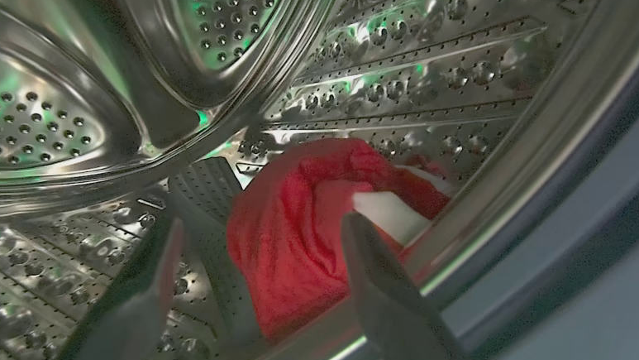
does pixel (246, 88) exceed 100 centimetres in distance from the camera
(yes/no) No
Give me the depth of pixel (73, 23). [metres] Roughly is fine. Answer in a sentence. Seen from the camera, pixel (73, 23) lies at a depth of 0.32 metres.
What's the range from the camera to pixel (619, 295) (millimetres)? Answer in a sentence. From where the picture was taken, pixel (619, 295) is about 126 millimetres away.
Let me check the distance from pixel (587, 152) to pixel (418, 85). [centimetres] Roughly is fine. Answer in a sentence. The real-world distance between pixel (587, 152) and pixel (418, 85) is approximately 23 centimetres.
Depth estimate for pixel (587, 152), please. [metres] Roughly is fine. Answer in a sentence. The estimated depth of pixel (587, 152) from the camera is 0.14 metres.
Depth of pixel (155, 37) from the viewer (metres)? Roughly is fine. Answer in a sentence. Relative to the camera, pixel (155, 37) sits at a depth of 0.36 metres.
